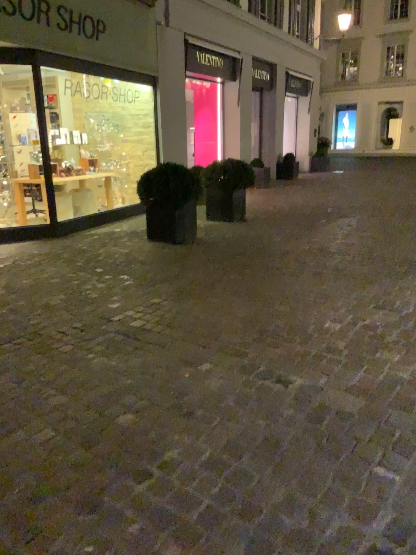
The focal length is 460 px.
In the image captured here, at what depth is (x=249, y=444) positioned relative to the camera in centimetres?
209

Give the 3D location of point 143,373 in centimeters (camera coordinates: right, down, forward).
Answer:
(-39, 61, 277)

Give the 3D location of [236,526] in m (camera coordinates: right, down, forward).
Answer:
(0.10, 0.92, 1.65)

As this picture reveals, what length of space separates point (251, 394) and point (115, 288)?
222 cm

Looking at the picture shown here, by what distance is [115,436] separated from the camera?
7.11ft

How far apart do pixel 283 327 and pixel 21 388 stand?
1.79m

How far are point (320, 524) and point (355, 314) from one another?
212cm

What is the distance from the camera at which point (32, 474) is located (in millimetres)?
1935

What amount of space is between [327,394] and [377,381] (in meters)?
0.33

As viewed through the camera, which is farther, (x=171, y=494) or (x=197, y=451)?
(x=197, y=451)

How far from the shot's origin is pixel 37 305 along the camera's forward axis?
3.95 m

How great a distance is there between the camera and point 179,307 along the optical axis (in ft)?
12.5

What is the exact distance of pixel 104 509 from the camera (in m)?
1.74

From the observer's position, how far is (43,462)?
6.59 ft

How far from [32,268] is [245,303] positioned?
2500mm

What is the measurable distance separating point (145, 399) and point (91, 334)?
1.04m

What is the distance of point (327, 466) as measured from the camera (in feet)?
6.43

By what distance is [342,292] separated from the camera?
4.04m

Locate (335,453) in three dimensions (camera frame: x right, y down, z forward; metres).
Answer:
(0.57, 0.80, 2.04)
